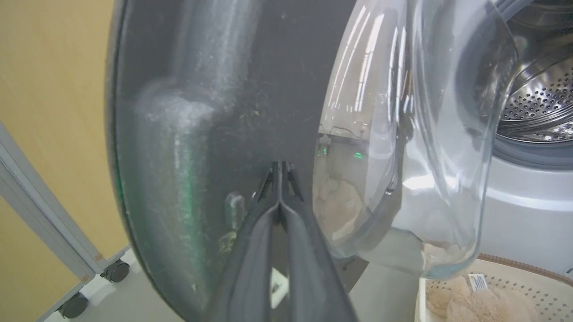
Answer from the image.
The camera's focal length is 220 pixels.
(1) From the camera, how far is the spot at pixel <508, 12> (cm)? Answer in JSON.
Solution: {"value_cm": 30.9}
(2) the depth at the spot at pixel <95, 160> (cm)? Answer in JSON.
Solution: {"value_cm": 44.8}
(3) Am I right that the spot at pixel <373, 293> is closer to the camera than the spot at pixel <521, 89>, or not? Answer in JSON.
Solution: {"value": false}
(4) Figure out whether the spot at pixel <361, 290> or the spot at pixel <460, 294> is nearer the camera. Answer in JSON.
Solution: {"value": "spot at pixel <460, 294>"}
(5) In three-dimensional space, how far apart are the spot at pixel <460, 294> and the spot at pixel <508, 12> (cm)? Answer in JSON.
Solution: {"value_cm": 50.1}
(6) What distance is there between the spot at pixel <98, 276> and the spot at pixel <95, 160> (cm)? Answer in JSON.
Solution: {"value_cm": 39.1}
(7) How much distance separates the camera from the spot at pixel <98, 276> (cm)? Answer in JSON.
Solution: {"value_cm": 59.8}
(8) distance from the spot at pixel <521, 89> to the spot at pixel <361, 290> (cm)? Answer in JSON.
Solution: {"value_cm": 55.0}
